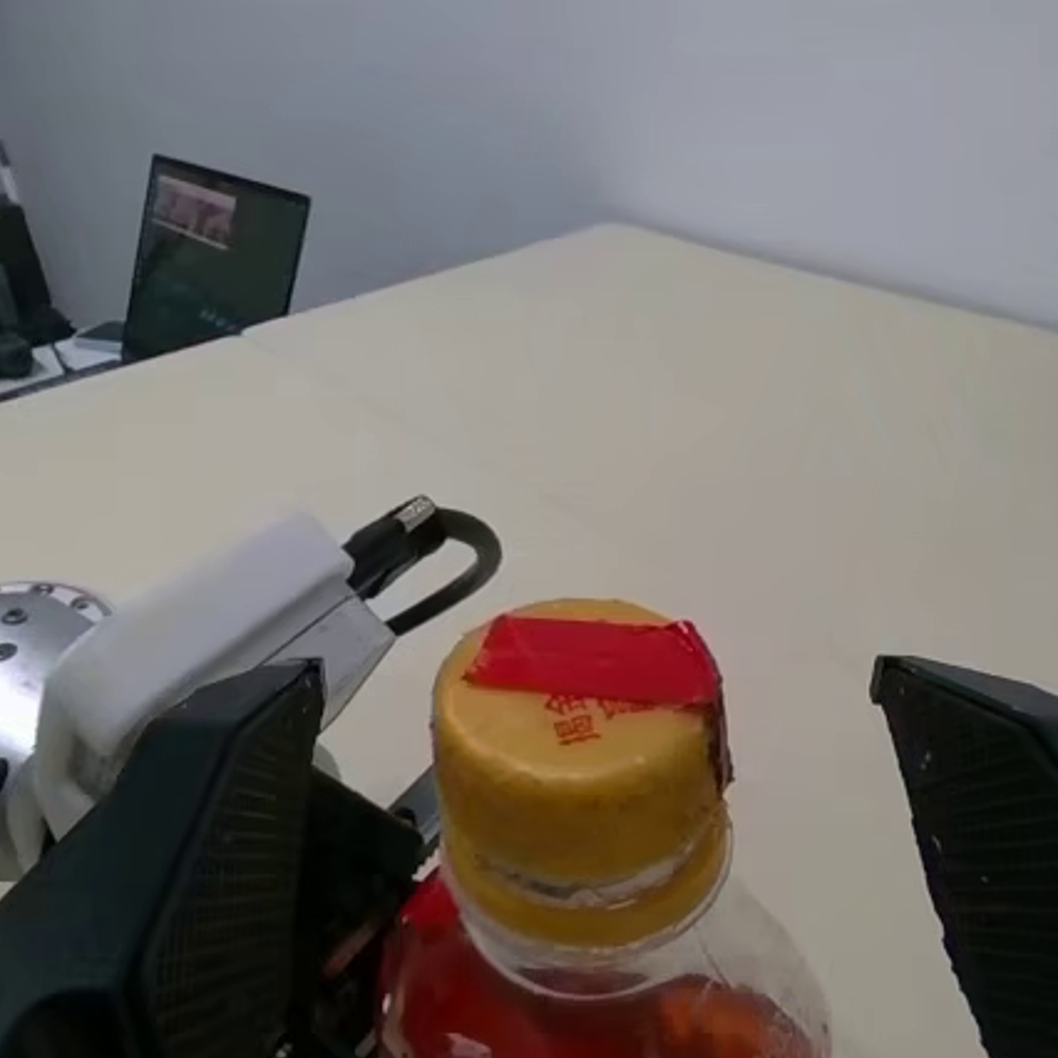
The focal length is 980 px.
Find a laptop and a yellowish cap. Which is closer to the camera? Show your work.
Laptop: at (219, 234), depth ≈ 89.8 cm
Yellowish cap: at (582, 805), depth ≈ 8.4 cm
Depths: 8.4 < 89.8
Answer: yellowish cap
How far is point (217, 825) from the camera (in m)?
0.069
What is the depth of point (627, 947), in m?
0.096
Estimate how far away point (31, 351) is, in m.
1.058
